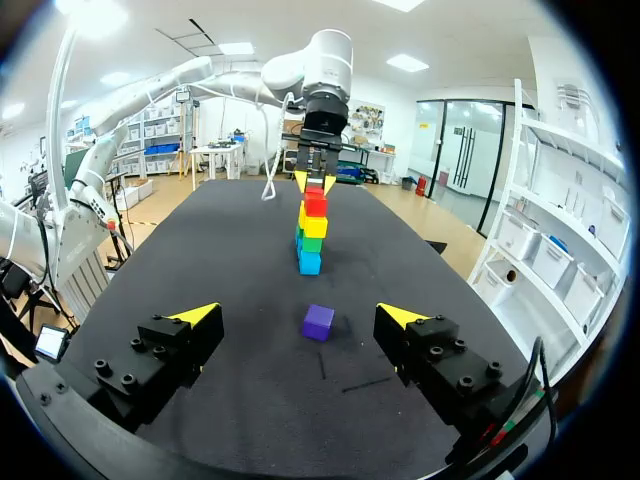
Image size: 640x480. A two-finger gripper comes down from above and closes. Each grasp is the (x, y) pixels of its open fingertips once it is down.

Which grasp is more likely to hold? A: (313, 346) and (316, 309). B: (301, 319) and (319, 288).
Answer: A

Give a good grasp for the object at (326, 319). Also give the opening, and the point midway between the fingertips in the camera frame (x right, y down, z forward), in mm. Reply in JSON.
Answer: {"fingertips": [[296, 320], [338, 332]], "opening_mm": 52, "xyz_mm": [13, 112, 235]}

